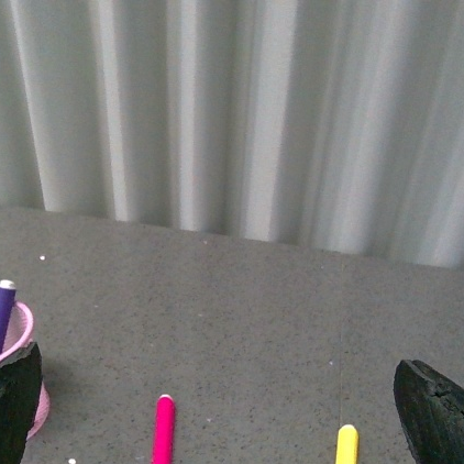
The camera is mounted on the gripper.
Robot: what's my move to the yellow marker seen at (349, 439) in my own frame, on all axes, in m? 0.126 meters to the right, 0.227 meters down and 0.161 meters forward, relative to the hand.
